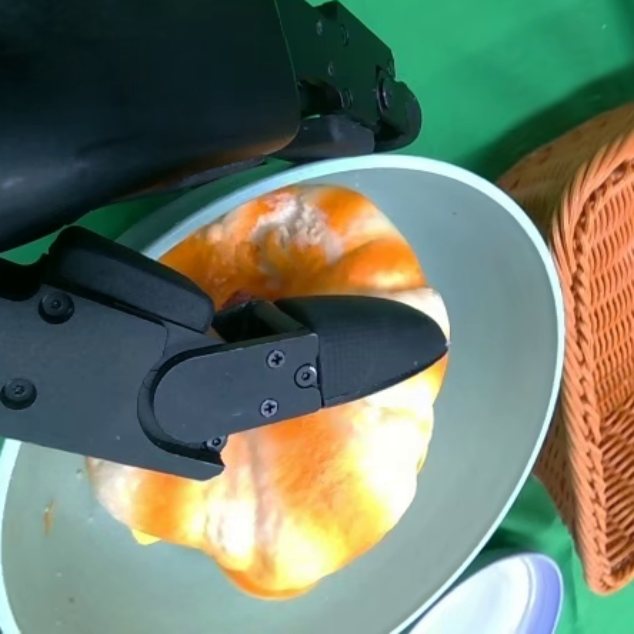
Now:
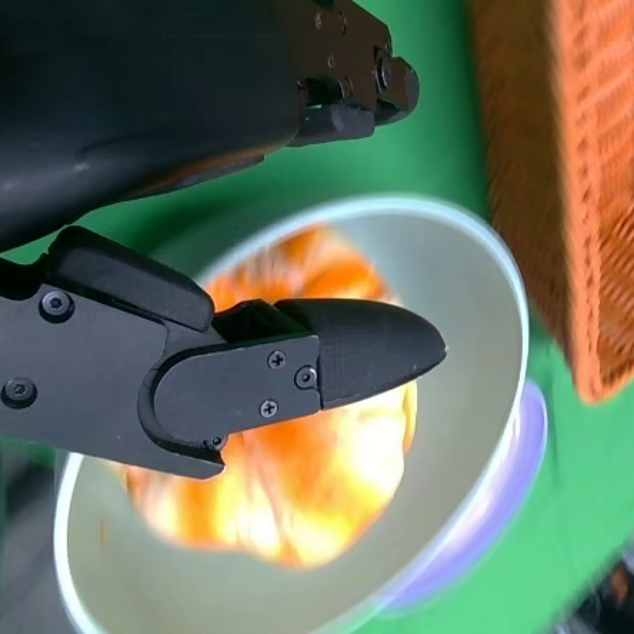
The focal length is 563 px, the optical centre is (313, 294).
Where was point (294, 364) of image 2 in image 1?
moved
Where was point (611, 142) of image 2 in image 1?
[615, 339]
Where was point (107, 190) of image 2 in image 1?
on the gripper
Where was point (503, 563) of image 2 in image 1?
out of view
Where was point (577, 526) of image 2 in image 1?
out of view
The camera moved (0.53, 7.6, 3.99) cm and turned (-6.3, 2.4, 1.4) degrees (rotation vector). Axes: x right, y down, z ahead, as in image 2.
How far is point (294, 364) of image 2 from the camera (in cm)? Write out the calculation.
In image 1: it moved, so can't triangulate
Depth by eye ≈ 12.3 cm
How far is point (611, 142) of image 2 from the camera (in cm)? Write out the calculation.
In image 1: (615, 339)
Lens distortion: small
Without the rotation = (615, 339) rotated by (6.3, -2.4, -1.4) degrees = (585, 270)
Shift in y = 270 − 142 = 128 px
Pixels from centre = 270 − 294 = -24 px
Depth = (focal length × move down − pixels from centre × move ahead) / shift = (563 × 7.6 − (-24) × 3.99) / 128 = (4278.8 − (-95.76)) / 128 = 4374.56 / 128 = 34.2 cm
